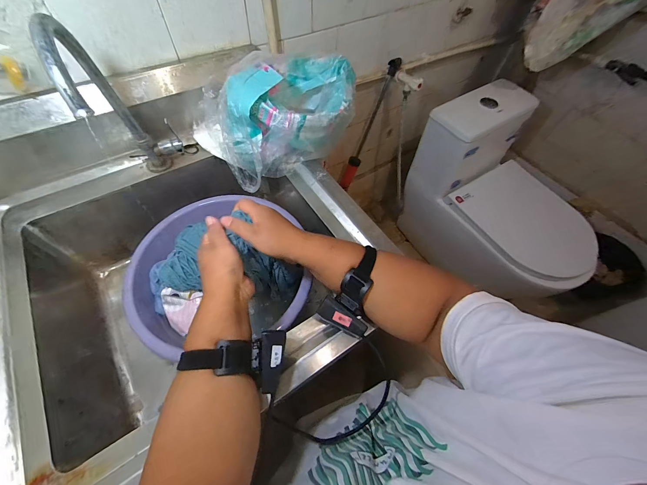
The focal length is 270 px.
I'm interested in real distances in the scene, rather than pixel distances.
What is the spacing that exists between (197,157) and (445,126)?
28.92 inches

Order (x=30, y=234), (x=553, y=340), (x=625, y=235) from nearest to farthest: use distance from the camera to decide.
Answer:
1. (x=553, y=340)
2. (x=30, y=234)
3. (x=625, y=235)

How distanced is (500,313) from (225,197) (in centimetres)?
52.1

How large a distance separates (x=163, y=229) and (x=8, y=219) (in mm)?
238

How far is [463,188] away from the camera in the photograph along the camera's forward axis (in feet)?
3.95

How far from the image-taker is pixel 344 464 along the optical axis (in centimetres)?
29.3

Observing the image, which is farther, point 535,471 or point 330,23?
point 330,23

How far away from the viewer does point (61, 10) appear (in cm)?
40.5

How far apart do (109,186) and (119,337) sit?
30.0cm

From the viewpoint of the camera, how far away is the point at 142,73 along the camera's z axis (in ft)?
1.61

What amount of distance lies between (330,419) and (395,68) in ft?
2.99

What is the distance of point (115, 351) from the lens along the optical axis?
52.8 centimetres

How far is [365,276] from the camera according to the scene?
35.4cm

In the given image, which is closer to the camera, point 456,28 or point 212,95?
point 212,95

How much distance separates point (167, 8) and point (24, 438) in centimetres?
64.9

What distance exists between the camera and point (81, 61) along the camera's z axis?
0.37m

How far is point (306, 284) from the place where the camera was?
490 mm

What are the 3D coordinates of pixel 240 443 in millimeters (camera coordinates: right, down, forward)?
(-84, 204, 277)

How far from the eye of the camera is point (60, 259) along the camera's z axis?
517mm

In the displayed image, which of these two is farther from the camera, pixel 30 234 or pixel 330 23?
pixel 330 23

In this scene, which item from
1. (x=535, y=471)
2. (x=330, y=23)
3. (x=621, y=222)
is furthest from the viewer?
(x=621, y=222)

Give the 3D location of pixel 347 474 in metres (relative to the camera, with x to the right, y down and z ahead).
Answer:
(0.025, 0.236, 0.277)

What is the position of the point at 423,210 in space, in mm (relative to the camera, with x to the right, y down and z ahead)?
(429, -137, 1175)
